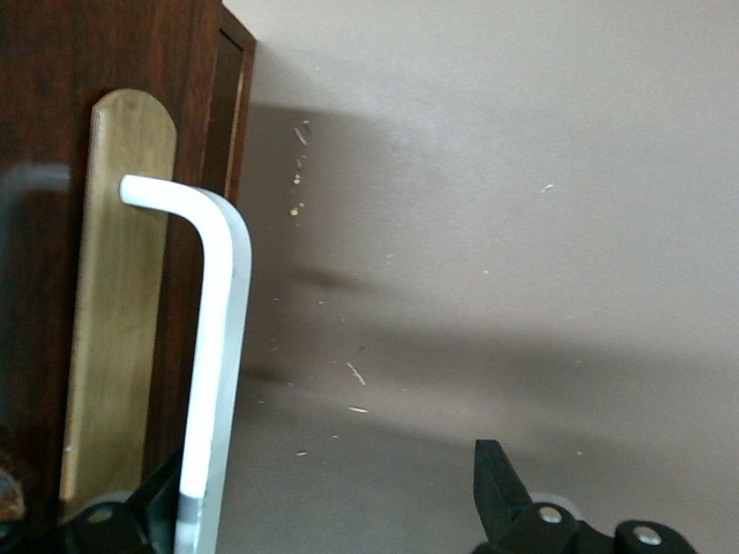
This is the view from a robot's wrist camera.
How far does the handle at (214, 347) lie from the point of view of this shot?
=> I'd estimate 11.1 cm.
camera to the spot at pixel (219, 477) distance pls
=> Close to 12.1 cm.
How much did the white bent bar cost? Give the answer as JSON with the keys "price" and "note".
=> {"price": null, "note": "The price can't be told from the photo."}
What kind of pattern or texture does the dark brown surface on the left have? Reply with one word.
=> Woodgrain
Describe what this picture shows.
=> A white bent handle is fixed to a light wooden strip on a dark brown wooden piece, beside a plain greyish surface with small bits scattered on it and black gripper parts at the bottom edge.
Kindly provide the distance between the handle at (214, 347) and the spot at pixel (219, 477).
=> Estimated: 3.8 cm.
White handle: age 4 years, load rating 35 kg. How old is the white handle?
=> 4 years
